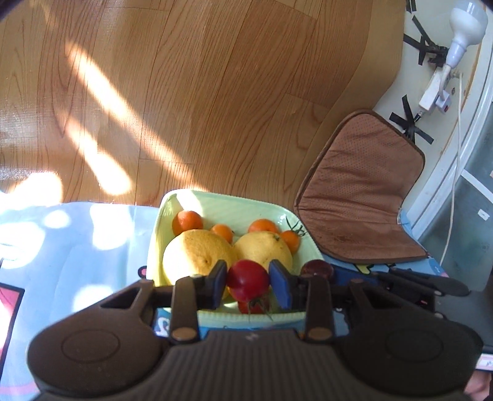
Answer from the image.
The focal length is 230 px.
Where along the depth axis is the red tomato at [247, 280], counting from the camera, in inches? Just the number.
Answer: 5.5
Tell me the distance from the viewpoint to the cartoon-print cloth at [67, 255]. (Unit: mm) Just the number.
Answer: 185
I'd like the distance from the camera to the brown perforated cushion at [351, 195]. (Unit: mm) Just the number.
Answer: 460
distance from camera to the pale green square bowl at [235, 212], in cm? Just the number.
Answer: 30.0
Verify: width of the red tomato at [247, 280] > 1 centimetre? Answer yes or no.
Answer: yes
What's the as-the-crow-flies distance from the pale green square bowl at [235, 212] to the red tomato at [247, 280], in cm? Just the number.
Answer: 16.7
